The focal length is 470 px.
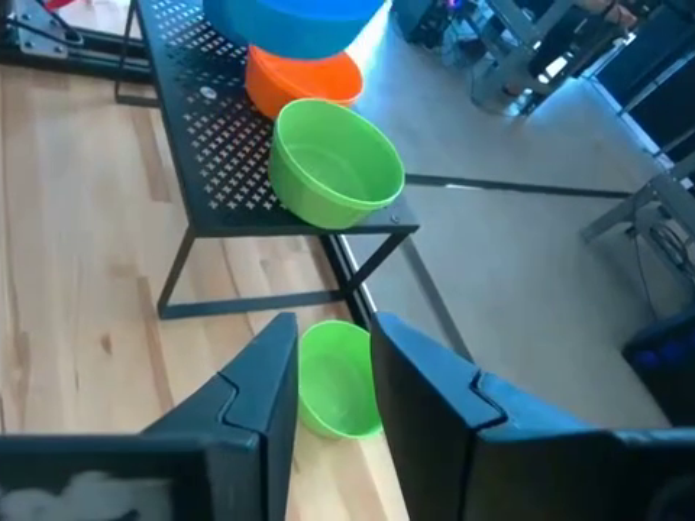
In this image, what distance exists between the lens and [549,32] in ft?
10.422

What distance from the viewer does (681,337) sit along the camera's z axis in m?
2.278

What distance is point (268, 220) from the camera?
14.93 inches

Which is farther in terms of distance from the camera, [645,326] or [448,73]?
[448,73]

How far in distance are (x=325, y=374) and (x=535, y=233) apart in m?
2.489

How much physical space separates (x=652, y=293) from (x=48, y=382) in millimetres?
3329

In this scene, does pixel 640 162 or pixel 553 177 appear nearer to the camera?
pixel 553 177

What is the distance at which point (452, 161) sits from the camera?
9.085ft

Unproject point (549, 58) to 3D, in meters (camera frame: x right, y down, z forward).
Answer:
(1.408, -1.420, 3.428)

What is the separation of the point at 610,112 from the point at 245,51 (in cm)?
517.2

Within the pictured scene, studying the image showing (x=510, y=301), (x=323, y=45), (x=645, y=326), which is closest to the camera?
(x=323, y=45)

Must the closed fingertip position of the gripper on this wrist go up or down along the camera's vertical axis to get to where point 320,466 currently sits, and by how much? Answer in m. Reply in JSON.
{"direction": "down", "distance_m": 0.179}

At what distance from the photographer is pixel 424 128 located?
9.314ft

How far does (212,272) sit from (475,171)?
2.550 meters

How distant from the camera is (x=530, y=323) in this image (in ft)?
7.326

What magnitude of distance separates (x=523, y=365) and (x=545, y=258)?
81.8 cm

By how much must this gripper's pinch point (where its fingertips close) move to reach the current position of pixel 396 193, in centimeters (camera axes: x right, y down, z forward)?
(3.9, -7.3, 28.3)

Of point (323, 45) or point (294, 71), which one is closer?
point (323, 45)

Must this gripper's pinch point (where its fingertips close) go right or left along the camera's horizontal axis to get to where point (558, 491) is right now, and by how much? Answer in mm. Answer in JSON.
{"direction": "right", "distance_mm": 21}

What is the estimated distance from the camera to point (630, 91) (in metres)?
4.435

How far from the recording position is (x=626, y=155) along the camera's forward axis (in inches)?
167.82

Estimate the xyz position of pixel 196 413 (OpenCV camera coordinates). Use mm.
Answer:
(-20, 20, 60)

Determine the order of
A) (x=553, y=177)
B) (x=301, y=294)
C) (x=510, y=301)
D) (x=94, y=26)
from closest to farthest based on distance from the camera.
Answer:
(x=301, y=294)
(x=94, y=26)
(x=510, y=301)
(x=553, y=177)

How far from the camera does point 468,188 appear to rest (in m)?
2.672

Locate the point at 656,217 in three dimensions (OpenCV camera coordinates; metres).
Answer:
(1.810, -0.252, 2.943)

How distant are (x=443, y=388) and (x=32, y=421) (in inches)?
15.42

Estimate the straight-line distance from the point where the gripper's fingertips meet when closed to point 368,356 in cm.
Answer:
41.4
